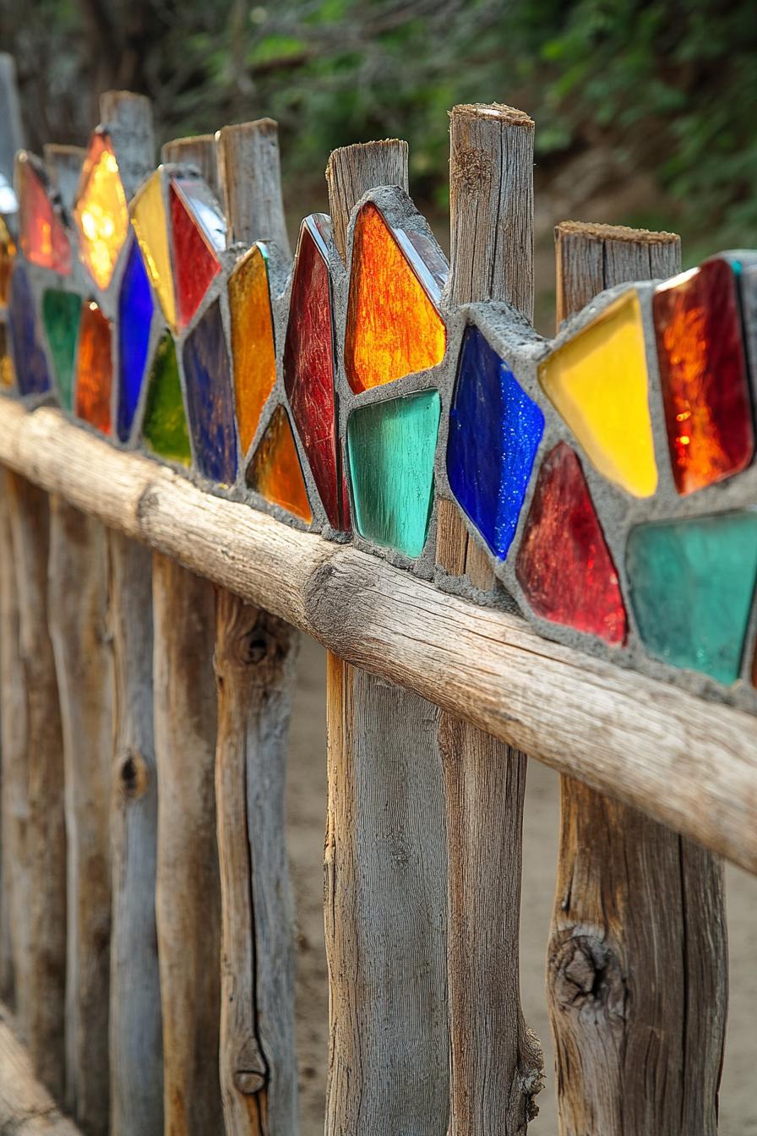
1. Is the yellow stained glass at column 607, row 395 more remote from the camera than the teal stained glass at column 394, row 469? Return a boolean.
False
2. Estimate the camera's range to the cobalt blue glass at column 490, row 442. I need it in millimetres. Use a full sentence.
The cobalt blue glass at column 490, row 442 is at a depth of 1146 millimetres.
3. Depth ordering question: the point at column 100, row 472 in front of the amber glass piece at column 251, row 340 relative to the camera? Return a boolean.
False
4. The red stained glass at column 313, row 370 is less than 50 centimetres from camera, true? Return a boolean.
False
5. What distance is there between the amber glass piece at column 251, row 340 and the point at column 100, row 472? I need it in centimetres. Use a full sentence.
The direct distance between the amber glass piece at column 251, row 340 and the point at column 100, row 472 works out to 30.7 centimetres.
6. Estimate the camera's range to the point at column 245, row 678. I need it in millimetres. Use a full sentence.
Measured from the camera, the point at column 245, row 678 is 1494 millimetres away.
